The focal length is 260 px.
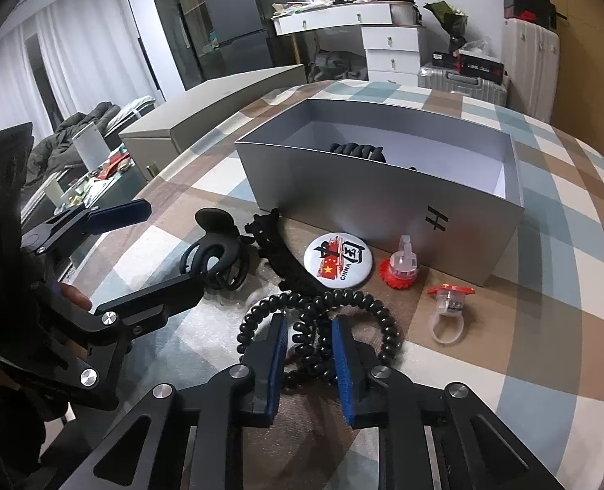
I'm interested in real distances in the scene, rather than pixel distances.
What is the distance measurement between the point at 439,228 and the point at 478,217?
0.93 inches

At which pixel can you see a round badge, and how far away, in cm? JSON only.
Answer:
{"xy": [342, 261], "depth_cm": 15.5}

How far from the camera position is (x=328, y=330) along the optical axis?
12.6 centimetres

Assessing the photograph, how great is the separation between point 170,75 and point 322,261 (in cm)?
310.6

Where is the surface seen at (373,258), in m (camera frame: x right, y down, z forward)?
(0.046, 0.009, 0.159)

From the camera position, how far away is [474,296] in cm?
12.6

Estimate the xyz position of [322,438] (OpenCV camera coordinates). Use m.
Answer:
(0.009, 0.091, 0.095)

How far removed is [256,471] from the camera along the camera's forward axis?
0.284ft

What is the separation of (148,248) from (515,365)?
11.65 inches

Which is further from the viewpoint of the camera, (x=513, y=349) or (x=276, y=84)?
(x=276, y=84)

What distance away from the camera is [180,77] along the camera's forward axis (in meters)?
2.120

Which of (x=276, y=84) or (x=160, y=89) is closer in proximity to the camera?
(x=276, y=84)

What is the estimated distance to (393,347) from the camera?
11.3cm

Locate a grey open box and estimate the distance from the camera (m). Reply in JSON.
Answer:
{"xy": [387, 200], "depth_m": 0.132}

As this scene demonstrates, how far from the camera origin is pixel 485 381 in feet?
0.303

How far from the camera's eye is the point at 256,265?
174 mm

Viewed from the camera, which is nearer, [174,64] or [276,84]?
[276,84]

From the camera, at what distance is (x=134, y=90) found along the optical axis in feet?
7.217

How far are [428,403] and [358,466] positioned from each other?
5.7cm
